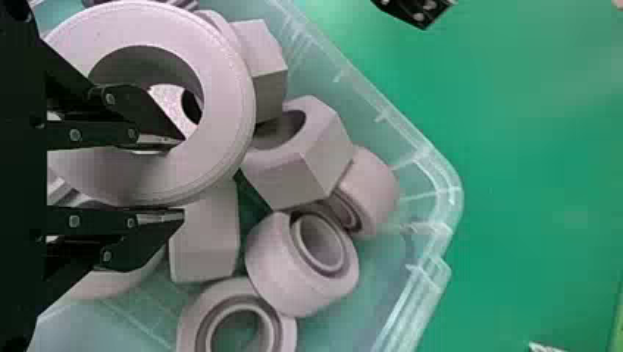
(1) Is pixel [299, 285] nearer the camera than pixel [470, 245], or is it the reverse? Answer in JSON.
Solution: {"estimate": "pixel [299, 285]"}
(2) Could you estimate how far pixel [594, 15] is from the camera? I need it in meters. A rough figure will do. Answer in JSON.
Solution: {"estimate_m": 0.71}
(3) In this picture, how far from the camera is pixel [178, 154]? I need it in meters. A rough figure will do. Answer in JSON.
Solution: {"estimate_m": 0.14}
(4) pixel [291, 260] or pixel [451, 91] nearer to camera
Answer in JSON.
Solution: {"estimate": "pixel [291, 260]"}
(5) 0.2 m — is pixel [569, 310] closer than that to the camera? Answer in JSON.
Solution: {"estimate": false}
(6) Find the real distance, not the image one, between pixel [451, 91] and pixel [569, 310]. I need it in meters. A rough figure will do. Answer in JSON.
Solution: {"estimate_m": 0.39}
(7) Checking: how far is pixel [594, 15] from pixel [291, 260]? I need it in meters. A rough figure will do. Answer in JSON.
Solution: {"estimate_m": 0.91}
